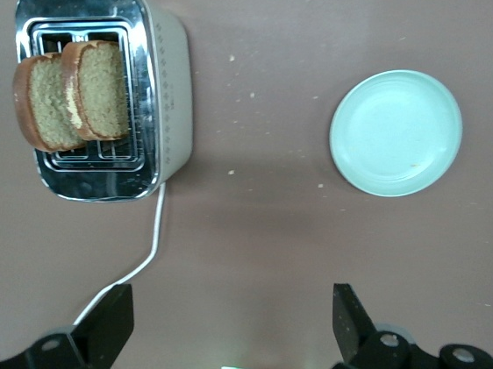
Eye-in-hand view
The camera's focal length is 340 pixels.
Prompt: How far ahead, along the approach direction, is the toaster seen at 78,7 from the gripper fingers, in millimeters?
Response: Around 207 millimeters

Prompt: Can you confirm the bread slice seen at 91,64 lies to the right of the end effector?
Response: Nope

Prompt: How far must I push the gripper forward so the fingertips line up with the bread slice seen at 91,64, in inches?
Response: Around 7.5 inches

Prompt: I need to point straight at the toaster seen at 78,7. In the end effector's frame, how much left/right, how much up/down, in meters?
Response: Left 0.175 meters, then up 0.207 meters

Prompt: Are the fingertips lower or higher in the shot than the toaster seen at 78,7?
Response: Lower

